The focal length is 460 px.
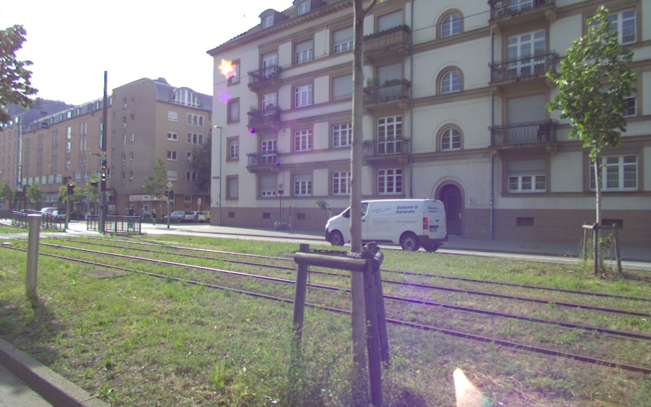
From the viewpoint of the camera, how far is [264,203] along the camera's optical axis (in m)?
35.2

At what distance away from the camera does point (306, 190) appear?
32.7 meters

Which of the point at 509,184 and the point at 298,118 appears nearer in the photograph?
the point at 509,184

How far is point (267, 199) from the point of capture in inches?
1389

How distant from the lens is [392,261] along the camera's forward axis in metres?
13.6

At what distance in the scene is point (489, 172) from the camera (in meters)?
24.3

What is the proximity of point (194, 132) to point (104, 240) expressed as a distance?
4613 cm

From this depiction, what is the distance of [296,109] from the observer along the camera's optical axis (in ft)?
111

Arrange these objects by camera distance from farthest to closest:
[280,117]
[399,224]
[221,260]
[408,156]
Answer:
[280,117] → [408,156] → [399,224] → [221,260]

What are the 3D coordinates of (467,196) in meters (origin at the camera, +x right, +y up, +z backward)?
(7.61, 0.37, -25.00)

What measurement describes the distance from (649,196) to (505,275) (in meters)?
13.2

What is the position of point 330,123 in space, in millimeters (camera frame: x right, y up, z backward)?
(319, 5324, -31189)

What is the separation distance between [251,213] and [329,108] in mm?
10637

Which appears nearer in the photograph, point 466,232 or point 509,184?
point 466,232

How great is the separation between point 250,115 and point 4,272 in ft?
89.7

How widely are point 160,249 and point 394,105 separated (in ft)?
53.0

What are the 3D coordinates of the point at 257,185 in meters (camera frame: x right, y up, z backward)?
(-5.44, 1.39, -35.76)

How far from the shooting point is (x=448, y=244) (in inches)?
615

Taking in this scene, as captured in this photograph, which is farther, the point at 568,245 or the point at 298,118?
the point at 298,118

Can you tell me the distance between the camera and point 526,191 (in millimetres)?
23404

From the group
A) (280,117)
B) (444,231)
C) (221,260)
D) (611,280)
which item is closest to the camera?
(611,280)

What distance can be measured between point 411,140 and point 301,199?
30.7ft

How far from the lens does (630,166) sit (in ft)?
69.0
